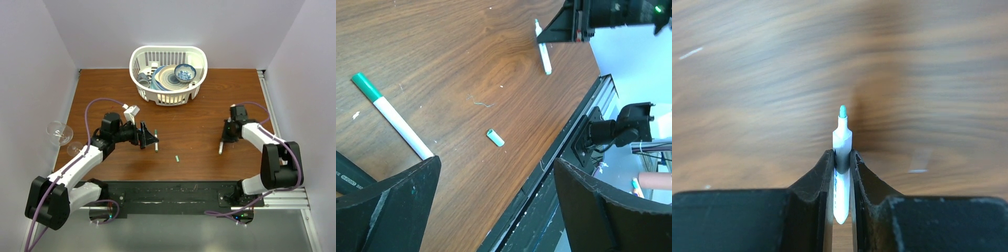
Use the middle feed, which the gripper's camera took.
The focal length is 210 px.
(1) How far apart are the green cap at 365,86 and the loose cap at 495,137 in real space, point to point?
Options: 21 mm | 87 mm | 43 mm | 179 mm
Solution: 179 mm
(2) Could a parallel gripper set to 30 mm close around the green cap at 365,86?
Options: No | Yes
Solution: Yes
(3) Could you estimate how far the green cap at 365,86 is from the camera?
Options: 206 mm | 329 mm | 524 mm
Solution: 206 mm
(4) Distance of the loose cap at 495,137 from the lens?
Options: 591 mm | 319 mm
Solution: 319 mm
